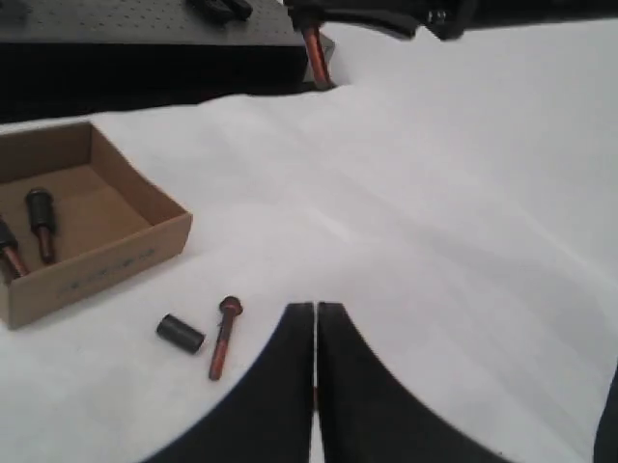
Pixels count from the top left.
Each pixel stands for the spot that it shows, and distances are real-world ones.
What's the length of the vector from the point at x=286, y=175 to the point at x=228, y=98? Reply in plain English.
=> They're about 177 mm apart.
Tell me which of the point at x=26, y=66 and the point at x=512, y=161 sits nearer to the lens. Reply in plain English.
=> The point at x=26, y=66 is closer.
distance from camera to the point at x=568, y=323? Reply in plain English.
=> Estimated at 592 mm.
